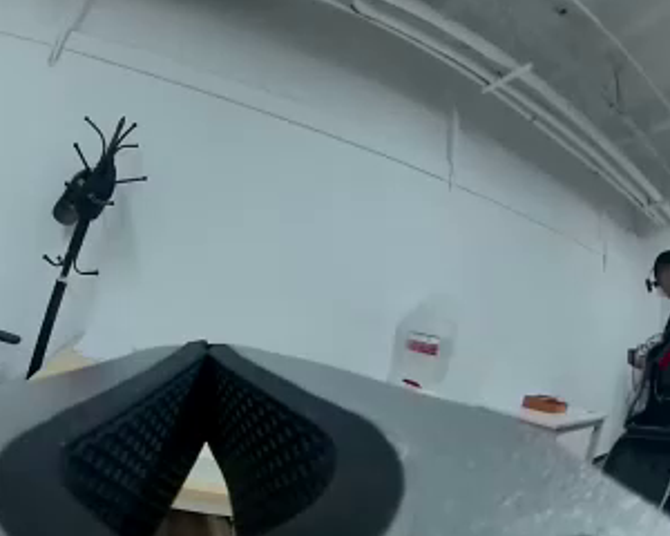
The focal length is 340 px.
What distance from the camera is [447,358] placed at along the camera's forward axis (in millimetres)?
1852

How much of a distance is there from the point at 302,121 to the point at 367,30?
99.0cm

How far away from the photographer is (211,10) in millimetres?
1535

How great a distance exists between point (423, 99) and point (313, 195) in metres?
1.156

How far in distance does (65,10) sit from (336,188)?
1.882 metres

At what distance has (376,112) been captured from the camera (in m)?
2.038

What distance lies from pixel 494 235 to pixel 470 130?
2.484 ft

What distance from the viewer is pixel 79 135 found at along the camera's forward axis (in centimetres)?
119.1

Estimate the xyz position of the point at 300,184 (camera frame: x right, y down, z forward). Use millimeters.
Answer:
(-169, -433, 1757)

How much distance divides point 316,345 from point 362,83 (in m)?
1.576

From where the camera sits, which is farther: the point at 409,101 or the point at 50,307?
the point at 409,101

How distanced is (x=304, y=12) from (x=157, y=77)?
1.135 m

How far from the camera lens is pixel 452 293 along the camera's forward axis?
88.31 inches

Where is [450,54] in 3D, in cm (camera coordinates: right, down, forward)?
(76.2, -118.8, 182.8)

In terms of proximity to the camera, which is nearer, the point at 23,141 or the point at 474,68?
the point at 23,141

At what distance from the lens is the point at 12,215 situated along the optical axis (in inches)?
41.33

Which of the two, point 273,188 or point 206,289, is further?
point 273,188

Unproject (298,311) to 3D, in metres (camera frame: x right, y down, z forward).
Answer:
(-0.176, 0.218, 1.738)

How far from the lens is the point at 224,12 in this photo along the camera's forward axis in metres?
1.577

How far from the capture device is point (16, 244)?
3.508 ft

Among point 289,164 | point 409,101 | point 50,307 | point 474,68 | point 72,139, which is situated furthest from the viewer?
point 409,101

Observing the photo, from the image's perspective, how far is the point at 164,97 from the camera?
1401 millimetres

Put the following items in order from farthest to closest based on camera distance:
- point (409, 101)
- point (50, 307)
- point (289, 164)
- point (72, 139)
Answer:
point (409, 101)
point (289, 164)
point (72, 139)
point (50, 307)
